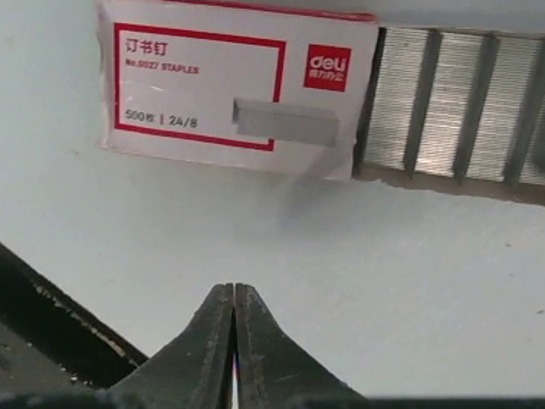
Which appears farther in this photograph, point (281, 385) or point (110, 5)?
point (110, 5)

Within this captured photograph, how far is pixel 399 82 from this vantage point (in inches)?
5.55

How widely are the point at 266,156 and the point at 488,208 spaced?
60 mm

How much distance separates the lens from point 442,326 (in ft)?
0.55

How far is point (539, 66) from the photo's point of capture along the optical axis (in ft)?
0.44

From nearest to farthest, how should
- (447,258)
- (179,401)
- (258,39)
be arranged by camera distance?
1. (179,401)
2. (258,39)
3. (447,258)

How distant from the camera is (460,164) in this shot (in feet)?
0.48

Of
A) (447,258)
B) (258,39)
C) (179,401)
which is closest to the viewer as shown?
(179,401)

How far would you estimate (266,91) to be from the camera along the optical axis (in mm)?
142

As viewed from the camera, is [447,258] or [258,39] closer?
[258,39]

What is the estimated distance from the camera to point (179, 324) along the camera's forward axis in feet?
0.58

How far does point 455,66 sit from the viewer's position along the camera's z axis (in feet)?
0.45

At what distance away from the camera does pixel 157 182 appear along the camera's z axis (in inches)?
6.31

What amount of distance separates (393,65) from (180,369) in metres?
0.09

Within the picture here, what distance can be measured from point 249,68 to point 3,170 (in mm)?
83

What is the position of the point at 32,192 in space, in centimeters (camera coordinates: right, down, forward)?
(-7.3, -0.4, 16.7)

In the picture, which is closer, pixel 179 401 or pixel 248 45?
pixel 179 401

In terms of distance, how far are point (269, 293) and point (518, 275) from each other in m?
0.07

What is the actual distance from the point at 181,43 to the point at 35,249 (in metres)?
0.08

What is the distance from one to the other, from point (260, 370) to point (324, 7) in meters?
0.09

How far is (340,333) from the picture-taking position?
0.562 ft

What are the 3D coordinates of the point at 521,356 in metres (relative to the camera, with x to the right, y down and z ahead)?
(0.073, 0.045, 0.166)

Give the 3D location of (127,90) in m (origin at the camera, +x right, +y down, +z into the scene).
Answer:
(-0.038, -0.030, 0.145)
